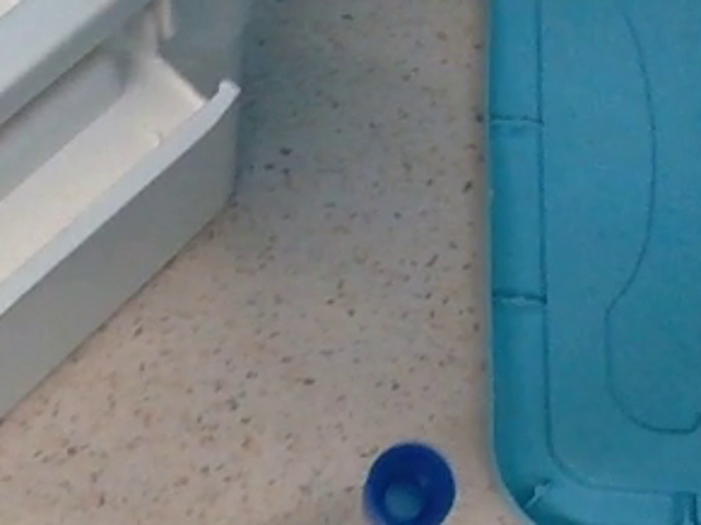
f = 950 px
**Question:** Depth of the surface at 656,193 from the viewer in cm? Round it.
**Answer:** 37cm

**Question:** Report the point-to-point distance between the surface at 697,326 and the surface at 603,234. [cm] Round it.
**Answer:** 5cm

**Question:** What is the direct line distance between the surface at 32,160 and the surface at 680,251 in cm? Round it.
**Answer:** 25cm

